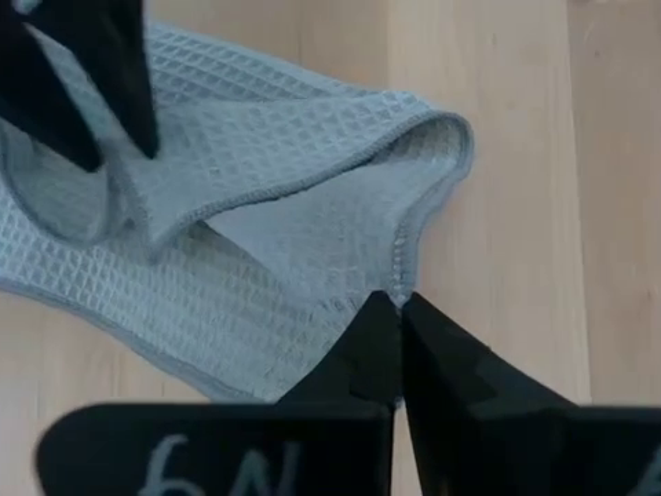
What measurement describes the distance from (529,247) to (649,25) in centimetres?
13.5

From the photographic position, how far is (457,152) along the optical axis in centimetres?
21.0

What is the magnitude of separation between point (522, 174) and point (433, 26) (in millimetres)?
93

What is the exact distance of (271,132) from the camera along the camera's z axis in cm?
21.2

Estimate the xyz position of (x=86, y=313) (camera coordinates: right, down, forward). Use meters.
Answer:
(-0.126, 0.034, 0.235)

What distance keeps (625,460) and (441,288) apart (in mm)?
192

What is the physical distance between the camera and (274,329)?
0.707 feet

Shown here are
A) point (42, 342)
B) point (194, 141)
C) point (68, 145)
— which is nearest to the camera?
point (68, 145)

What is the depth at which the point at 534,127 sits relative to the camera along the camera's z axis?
0.742 feet

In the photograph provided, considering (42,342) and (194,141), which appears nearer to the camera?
(194,141)

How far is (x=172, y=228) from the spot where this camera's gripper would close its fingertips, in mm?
133

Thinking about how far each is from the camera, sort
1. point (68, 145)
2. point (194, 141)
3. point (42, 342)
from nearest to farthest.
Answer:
point (68, 145) < point (194, 141) < point (42, 342)

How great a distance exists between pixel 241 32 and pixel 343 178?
0.360 ft

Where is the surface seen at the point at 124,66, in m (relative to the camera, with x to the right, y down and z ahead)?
(-0.074, -0.066, 0.164)

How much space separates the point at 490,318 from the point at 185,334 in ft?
0.50

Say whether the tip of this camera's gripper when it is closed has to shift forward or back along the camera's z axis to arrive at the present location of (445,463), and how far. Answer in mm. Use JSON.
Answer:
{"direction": "back", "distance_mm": 43}

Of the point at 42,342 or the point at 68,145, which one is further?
the point at 42,342

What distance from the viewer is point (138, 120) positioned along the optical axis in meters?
0.18

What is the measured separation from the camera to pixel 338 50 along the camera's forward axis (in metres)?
0.24

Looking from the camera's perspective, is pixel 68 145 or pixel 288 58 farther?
pixel 288 58

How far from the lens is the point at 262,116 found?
0.702ft

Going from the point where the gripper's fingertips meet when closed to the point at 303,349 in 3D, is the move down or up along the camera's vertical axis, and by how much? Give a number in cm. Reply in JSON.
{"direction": "down", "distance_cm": 2.9}

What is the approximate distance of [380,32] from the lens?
239 mm

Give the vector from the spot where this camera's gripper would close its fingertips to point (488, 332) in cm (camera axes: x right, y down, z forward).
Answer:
(6.3, 2.4, 11.1)

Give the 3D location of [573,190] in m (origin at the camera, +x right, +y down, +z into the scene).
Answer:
(0.125, -0.029, 0.221)

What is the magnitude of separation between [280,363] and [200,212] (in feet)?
0.26

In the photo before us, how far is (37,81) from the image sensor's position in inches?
6.81
